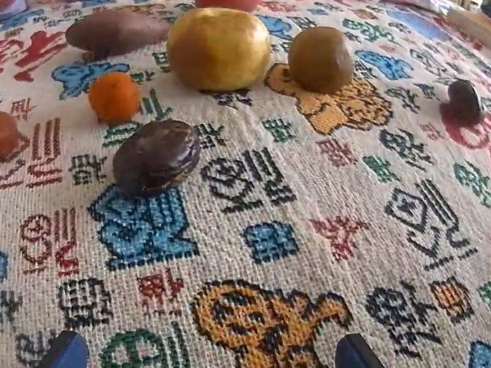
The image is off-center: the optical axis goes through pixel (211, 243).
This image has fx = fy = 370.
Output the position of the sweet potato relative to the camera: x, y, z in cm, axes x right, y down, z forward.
(-7.7, -15.5, 23.6)

